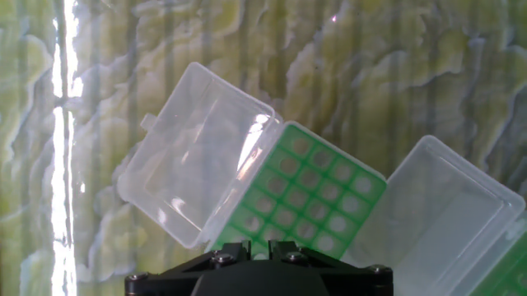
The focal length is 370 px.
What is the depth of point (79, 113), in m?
0.403
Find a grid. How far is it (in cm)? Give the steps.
Position in the image: (314, 193)
Edges: (252, 183), (349, 243)
Size in pixels = √((349 − 252)² + (243 − 183)²) = 114 px
Actual size ≈ 8.3 cm
Distance from the camera = focal length × actual size / size in pixels = 370 × 8.3 / 114 = 26.9 cm
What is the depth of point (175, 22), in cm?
39.5
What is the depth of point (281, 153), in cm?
26.6
